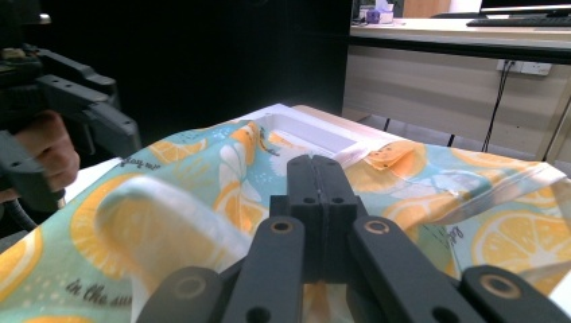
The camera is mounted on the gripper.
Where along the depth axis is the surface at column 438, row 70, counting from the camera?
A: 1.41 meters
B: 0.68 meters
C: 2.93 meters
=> A
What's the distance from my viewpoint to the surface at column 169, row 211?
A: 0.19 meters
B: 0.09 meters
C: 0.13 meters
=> B
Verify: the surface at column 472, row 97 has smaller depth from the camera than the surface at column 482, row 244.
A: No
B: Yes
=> A
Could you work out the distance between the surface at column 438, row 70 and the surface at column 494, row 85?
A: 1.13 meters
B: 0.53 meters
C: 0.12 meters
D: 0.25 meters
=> D
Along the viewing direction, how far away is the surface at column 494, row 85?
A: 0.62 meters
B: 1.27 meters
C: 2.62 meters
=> B
